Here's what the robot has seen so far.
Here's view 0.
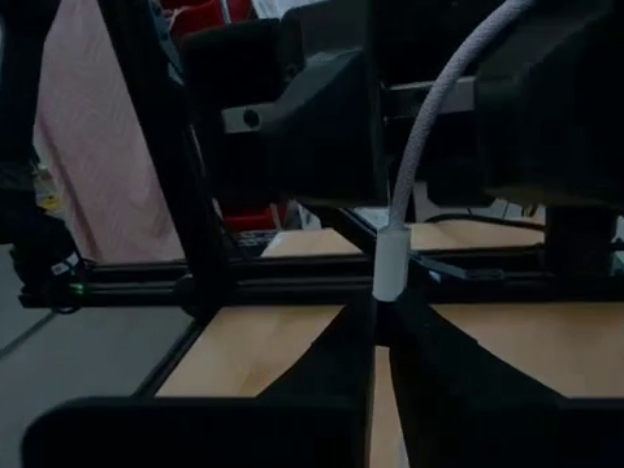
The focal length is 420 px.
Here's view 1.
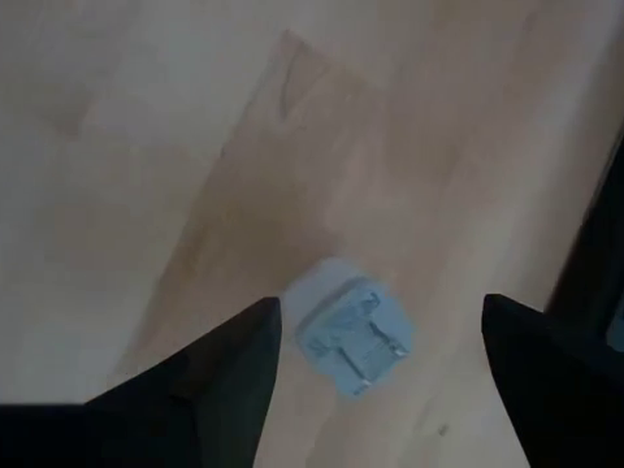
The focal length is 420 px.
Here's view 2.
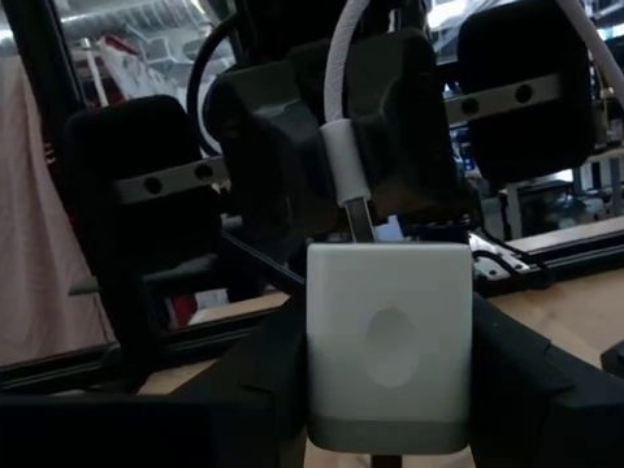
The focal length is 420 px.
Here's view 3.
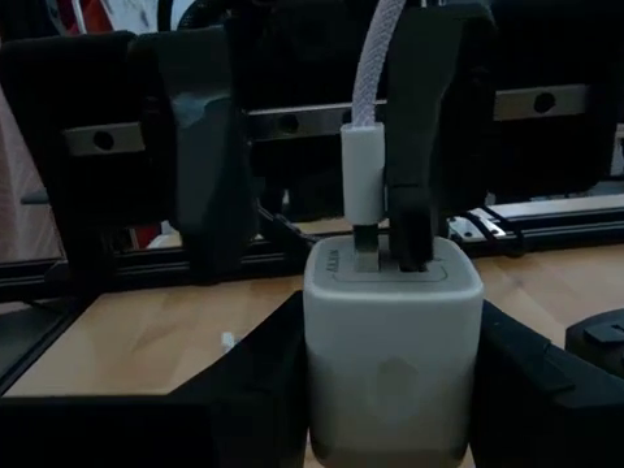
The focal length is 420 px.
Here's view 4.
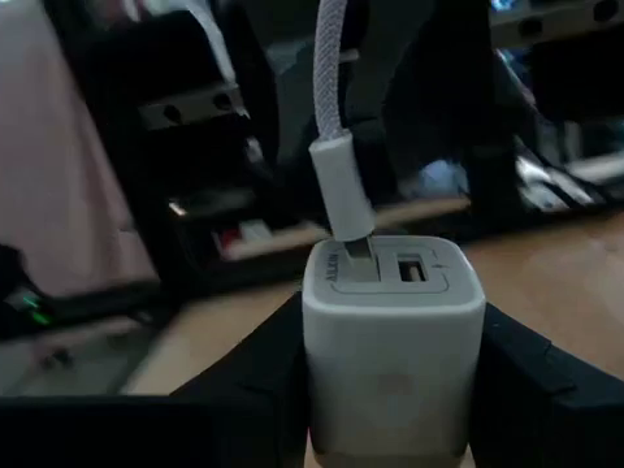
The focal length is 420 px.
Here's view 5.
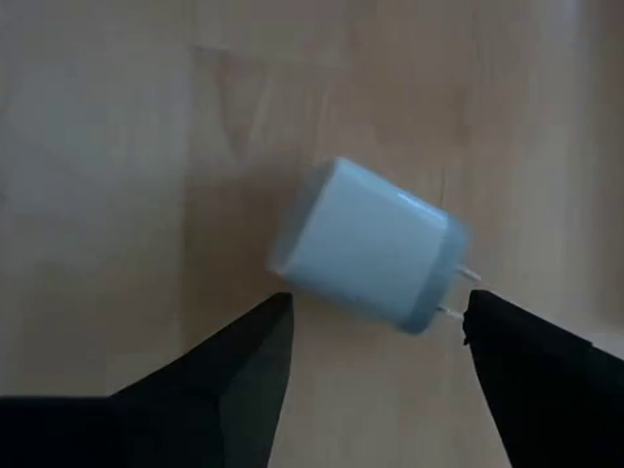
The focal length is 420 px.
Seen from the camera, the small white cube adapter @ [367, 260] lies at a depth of 0.093 m.
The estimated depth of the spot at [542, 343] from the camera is 0.071 m.
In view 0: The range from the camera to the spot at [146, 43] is 0.356 m.
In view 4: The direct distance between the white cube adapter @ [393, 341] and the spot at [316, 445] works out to 0.028 m.
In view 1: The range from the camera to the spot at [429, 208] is 0.177 m.
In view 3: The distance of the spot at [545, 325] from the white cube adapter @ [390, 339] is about 0.311 m.
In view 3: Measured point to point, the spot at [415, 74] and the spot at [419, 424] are 0.069 m apart.
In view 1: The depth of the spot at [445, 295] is 0.186 m.
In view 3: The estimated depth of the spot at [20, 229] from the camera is 1.856 m.
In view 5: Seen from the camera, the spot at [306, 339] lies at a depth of 0.126 m.
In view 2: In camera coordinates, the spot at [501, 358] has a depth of 0.074 m.
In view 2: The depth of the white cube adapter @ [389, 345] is 0.076 m.
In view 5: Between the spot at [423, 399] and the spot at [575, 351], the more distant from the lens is the spot at [423, 399].
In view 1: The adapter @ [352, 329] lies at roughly 0.135 m from the camera.
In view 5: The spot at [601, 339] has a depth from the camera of 0.154 m.
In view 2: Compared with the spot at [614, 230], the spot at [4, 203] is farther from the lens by 1.363 m.
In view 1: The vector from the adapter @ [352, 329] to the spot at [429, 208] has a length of 0.070 m.
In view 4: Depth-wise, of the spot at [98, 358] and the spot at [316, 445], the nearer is the spot at [316, 445].
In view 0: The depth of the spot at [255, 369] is 0.366 m.
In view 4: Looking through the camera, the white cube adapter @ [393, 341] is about 0.073 m away.
